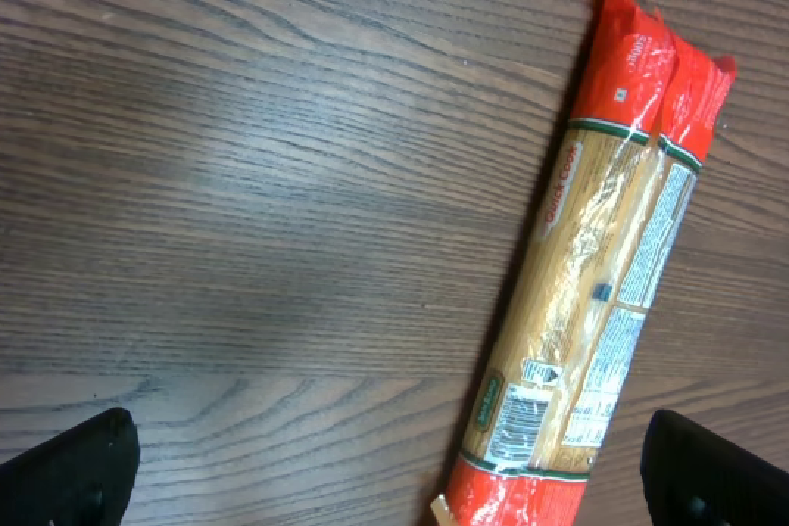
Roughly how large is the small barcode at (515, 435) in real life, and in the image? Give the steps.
True size ≈ 4.2 cm
Endpoints: (506, 464), (530, 389)
Size in the image = √((530 - 506)² + (464 - 389)²) = 79 px
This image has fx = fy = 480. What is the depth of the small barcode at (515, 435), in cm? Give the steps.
Distance from the camera = focal length × true size / size in the image = 480 × 4.2 / 79 = 25.5 cm
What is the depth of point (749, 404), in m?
0.365
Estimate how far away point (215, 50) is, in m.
0.183
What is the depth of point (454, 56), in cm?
21.8
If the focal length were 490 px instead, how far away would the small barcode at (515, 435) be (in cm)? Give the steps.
Distance from the camera = focal length × true size / size in the image = 490 × 4.2 / 79 = 26.1 cm
